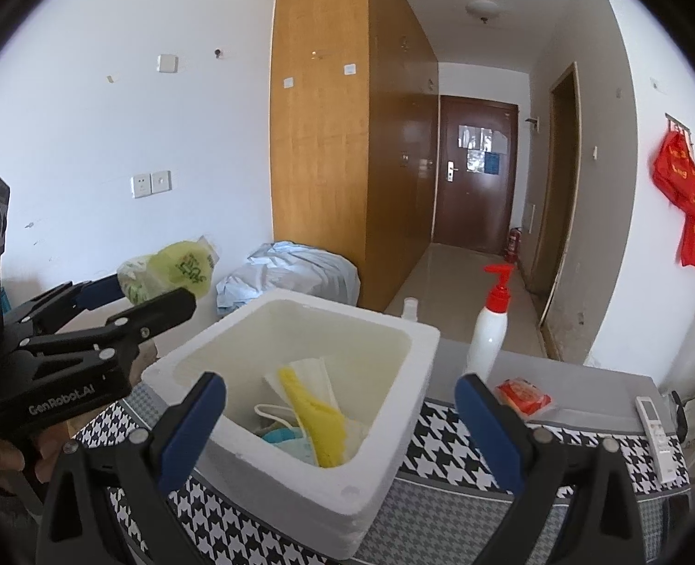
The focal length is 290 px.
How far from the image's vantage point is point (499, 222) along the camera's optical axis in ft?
10.770

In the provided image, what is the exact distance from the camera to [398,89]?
1488 mm

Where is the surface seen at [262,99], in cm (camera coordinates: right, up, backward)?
(-46.0, 101.5, -127.7)

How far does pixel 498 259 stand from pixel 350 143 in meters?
2.830

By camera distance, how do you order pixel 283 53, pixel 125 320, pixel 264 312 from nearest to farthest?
pixel 125 320 < pixel 264 312 < pixel 283 53

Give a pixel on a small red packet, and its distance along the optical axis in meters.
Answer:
[524, 396], 0.319 meters

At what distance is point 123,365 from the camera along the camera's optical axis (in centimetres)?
8.1

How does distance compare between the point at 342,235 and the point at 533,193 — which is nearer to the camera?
the point at 342,235

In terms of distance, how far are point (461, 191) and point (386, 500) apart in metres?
3.734

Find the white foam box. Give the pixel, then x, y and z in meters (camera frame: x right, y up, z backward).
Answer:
(400, 335), at (0.045, -0.045, -0.235)

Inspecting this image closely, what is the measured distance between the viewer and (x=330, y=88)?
1187mm

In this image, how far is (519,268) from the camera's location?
2948 mm

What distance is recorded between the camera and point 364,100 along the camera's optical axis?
1155mm

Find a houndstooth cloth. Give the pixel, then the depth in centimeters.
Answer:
(450, 434), 30.3 centimeters

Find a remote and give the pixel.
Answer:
(657, 437)

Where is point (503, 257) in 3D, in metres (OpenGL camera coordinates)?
(2.049, 0.342, -3.330)

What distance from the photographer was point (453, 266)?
9.777ft

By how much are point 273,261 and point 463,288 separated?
178.6cm

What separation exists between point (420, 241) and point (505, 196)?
56.28 inches

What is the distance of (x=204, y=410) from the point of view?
0.084m

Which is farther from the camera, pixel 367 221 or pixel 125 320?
pixel 367 221
